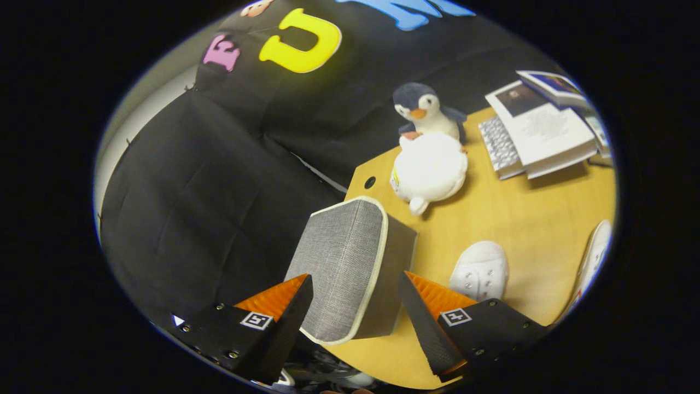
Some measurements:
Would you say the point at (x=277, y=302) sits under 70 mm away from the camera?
nope
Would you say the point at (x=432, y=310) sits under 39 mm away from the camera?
nope
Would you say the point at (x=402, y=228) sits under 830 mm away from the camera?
yep
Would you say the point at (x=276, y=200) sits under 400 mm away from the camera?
nope
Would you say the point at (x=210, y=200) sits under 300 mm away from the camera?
nope
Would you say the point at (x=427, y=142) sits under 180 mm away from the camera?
nope
